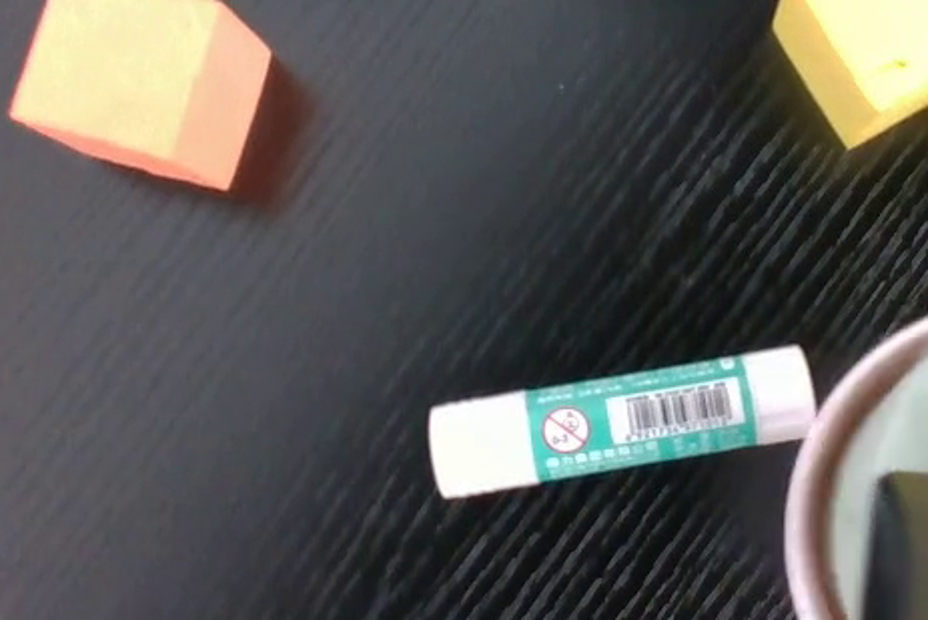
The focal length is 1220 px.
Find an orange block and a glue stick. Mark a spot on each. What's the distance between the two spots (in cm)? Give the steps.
Orange block: pixel (141, 73), depth: about 27.0 cm
Glue stick: pixel (620, 418), depth: about 26.7 cm
Gap in the image plane: about 13.0 cm
Depth gap = 27.0 - 26.7 = 0.3 cm
Straight-line distance = sqrt(gap in the image plane^2 + depth gap^2) = sqrt(13.0^2 + 0.3^2) = 13.0 cm
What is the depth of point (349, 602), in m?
0.285
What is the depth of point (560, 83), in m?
0.310
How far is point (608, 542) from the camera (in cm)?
28.3
